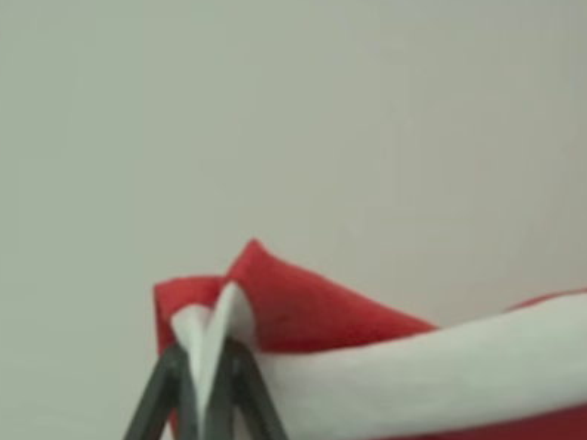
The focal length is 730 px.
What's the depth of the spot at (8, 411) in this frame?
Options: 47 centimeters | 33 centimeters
33 centimeters
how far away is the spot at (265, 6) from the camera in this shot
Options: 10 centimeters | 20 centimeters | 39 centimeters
39 centimeters
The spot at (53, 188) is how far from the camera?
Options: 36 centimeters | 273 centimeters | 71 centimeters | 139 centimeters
36 centimeters
